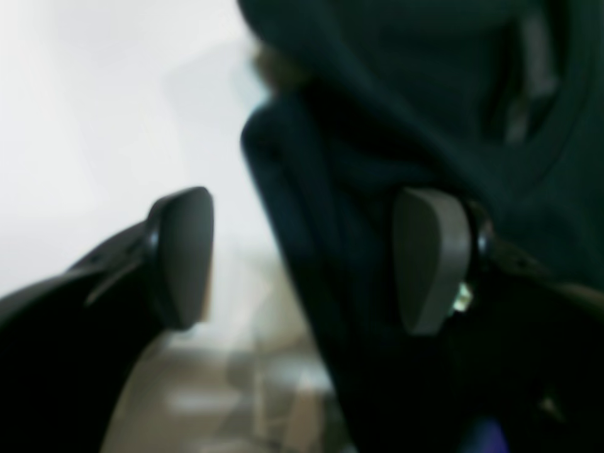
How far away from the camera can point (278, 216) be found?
10.3 cm

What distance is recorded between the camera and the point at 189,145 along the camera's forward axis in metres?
0.104

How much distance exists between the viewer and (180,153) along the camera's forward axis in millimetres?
103

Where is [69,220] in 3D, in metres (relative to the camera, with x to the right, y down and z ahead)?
(-0.061, -0.002, 0.090)

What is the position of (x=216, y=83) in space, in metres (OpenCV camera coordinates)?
(-0.027, -0.044, 0.107)

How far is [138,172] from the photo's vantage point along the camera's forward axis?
0.320 ft

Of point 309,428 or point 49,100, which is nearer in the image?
point 49,100

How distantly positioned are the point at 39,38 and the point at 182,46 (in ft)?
0.115

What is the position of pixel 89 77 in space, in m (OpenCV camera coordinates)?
(-0.056, -0.039, 0.091)

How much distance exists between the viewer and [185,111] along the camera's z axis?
0.103 metres

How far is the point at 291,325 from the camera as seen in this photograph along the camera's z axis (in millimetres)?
112

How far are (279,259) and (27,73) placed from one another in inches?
3.17

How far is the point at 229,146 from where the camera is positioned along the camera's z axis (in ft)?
0.352

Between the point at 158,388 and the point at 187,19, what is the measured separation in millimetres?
109

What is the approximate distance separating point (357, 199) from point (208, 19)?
72mm

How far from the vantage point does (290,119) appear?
10.1 centimetres

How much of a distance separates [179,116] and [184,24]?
2.7 cm

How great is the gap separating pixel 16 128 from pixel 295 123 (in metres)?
0.071

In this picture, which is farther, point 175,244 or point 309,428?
point 309,428

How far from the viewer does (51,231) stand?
0.290 ft
